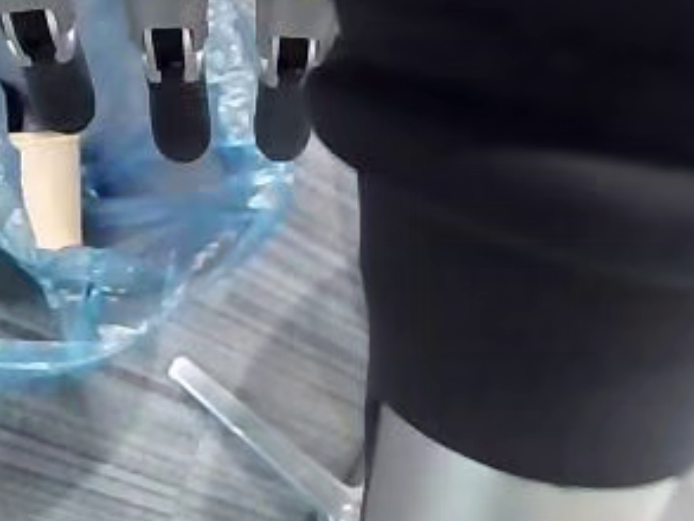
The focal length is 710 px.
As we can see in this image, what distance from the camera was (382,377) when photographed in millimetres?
76

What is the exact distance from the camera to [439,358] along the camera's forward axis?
0.070 meters

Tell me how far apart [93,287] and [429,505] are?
1.150ft

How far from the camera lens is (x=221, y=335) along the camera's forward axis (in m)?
0.705

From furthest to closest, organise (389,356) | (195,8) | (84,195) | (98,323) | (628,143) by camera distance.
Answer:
(84,195)
(98,323)
(195,8)
(389,356)
(628,143)

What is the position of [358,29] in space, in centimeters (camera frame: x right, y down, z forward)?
(0.1, -2.0, 6.1)

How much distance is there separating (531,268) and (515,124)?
0.041ft

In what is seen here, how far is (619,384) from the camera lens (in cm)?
6.6

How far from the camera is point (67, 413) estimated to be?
0.620 m

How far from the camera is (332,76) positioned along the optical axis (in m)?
0.065

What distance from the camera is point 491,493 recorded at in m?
0.074

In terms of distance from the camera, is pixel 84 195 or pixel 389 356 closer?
pixel 389 356

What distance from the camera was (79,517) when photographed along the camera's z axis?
2.031ft

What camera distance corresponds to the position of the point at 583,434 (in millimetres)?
69

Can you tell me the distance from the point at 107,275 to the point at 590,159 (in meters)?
0.380

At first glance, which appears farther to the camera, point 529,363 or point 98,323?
point 98,323

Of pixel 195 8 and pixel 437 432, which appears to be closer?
pixel 437 432

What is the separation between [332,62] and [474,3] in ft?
0.056

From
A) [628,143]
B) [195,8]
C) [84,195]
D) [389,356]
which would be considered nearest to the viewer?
[628,143]

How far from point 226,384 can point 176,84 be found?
0.574 metres

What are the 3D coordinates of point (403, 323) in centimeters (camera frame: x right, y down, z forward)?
(0.6, 0.6, 7.1)

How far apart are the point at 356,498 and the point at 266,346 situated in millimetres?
176

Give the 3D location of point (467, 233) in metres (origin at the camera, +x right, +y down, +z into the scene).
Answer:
(0.010, -0.002, 0.062)
